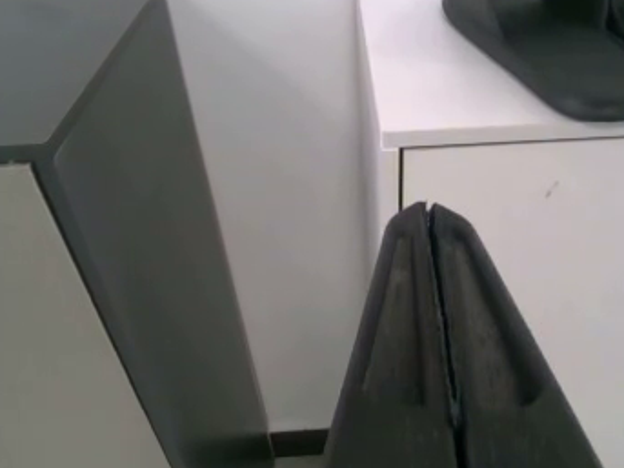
the depth at the point at column 10, row 188 (inches)? Round it. Digits only.
13
Is it more than 50 inches from the camera to the point at column 204, row 270? Answer yes or no.
No
Compute the depth of the point at column 170, row 62 in camera coordinates. Measure in inches. Round it. Digits only.
21
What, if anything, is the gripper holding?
The gripper is not holding anything.
Distance of the white cabinet seen at column 564, row 261 from the lens (inches)? Round it. Digits only.
13
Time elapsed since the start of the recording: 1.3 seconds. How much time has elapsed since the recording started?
The elapsed time is 1.3 seconds.
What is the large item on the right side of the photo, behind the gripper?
It is a white cabinet.
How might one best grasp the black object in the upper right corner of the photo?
By its thin outer edge.
